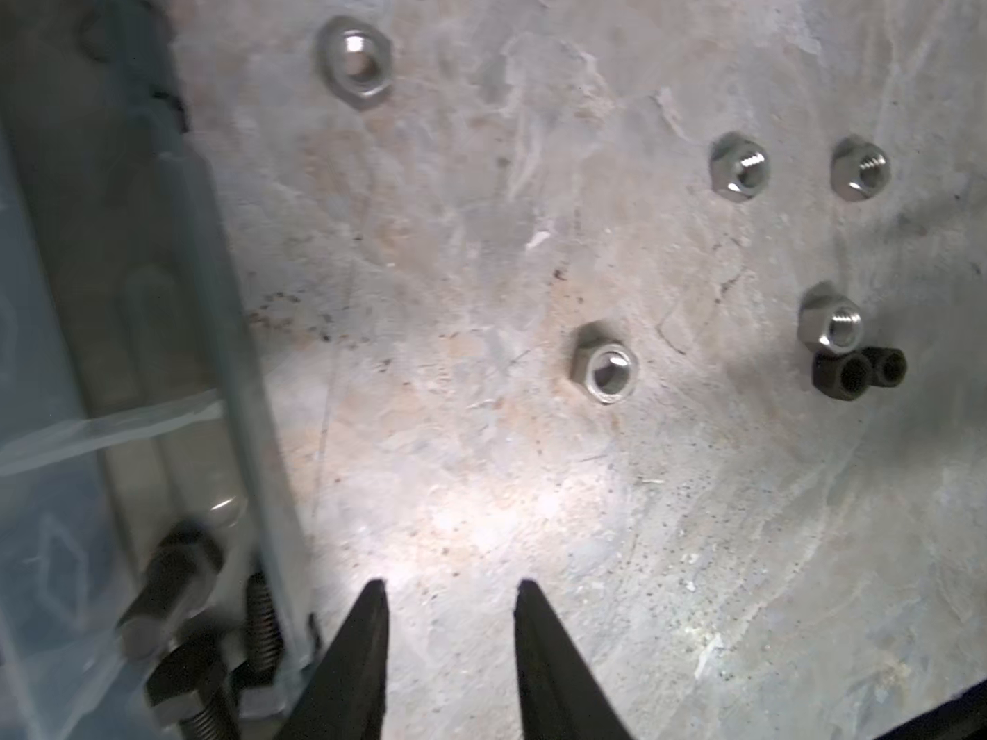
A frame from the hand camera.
If I draw an arrow from the gripper to the tall silver nut at 740,162, does it point left or right? right
Which image half, left or right, should the arm drop a lid in so it is on the other side from the tall silver nut at 740,162? left
